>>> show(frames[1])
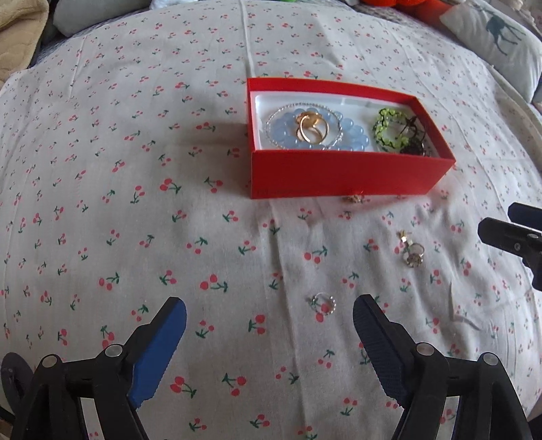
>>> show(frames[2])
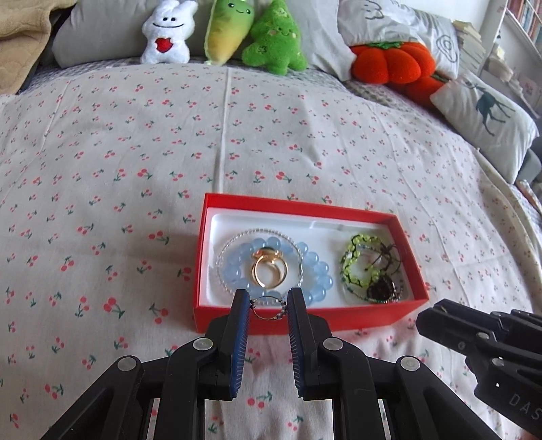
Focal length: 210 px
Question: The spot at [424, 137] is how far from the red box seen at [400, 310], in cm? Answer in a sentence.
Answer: The 3D distance between the red box seen at [400, 310] and the spot at [424, 137] comes to 45.0 centimeters.

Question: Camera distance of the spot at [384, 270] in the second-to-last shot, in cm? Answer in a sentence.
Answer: The distance from the camera to the spot at [384, 270] in the second-to-last shot is 18.4 centimeters.

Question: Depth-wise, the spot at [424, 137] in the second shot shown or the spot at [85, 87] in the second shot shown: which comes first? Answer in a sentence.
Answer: In the depth comparison of the spot at [424, 137] in the second shot shown and the spot at [85, 87] in the second shot shown, the closer one is the spot at [85, 87] in the second shot shown.

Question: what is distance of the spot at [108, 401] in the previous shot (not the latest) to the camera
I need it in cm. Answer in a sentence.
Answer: The camera's distance to the spot at [108, 401] in the previous shot (not the latest) comes out to 4.5 centimeters.

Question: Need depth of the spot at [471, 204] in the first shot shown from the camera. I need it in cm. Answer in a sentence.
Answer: Along the camera's viewing axis, the spot at [471, 204] in the first shot shown is 21.5 centimeters out.

